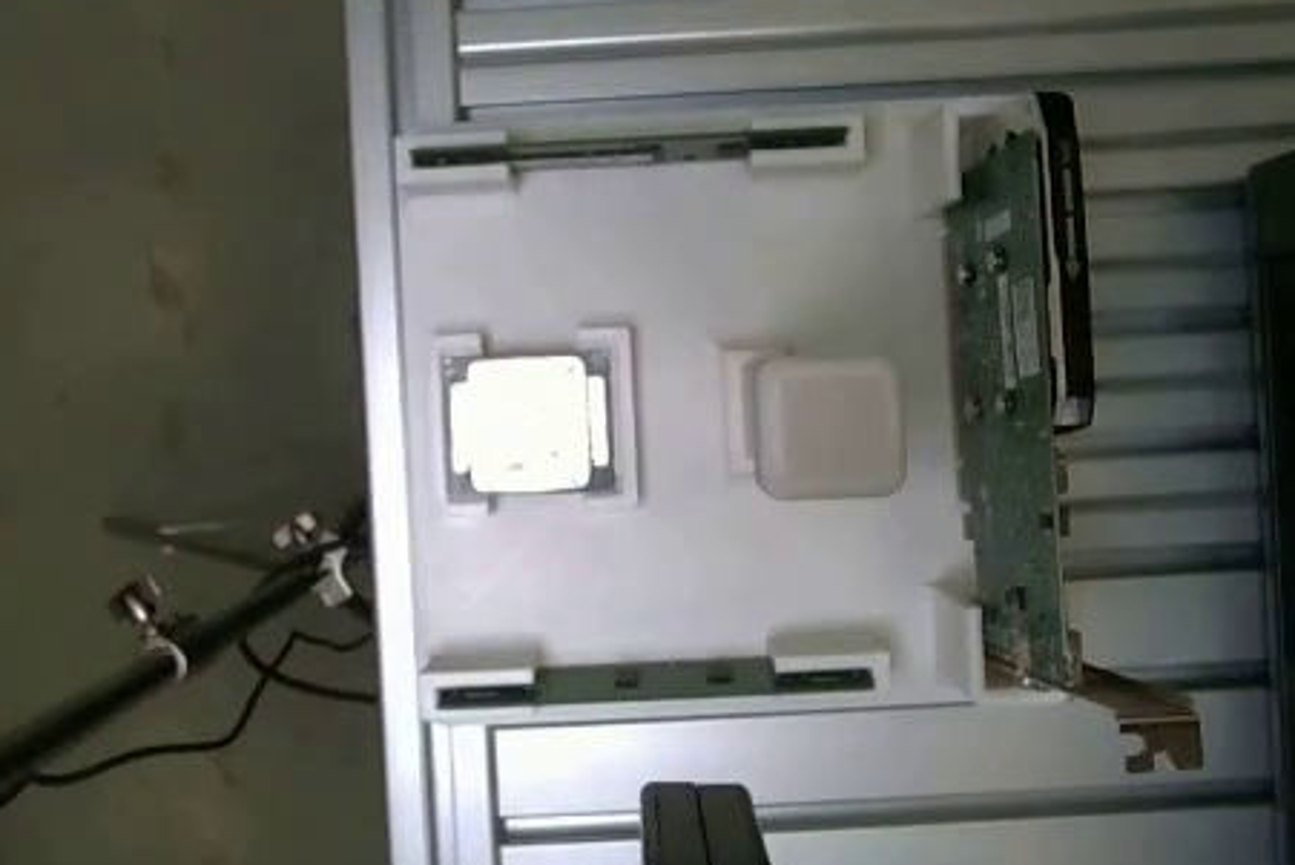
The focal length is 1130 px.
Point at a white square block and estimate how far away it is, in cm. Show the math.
Position in the image: (825, 429)
Opposite edges: (753, 428), (903, 428)
Size in the image = 903 - 753 = 150 px
Actual size ≈ 3.0 cm
Depth = focal length · actual size / size in the image = 1130 · 3.0 / 150 = 22.6 cm
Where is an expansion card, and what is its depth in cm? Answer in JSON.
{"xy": [1012, 409], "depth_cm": 31.4}
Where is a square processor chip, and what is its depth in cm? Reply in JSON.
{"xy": [529, 426], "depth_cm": 35.8}
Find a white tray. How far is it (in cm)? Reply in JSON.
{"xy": [673, 294], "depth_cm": 36.9}
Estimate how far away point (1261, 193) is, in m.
0.35
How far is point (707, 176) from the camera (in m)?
0.37
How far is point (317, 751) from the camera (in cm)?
125.6
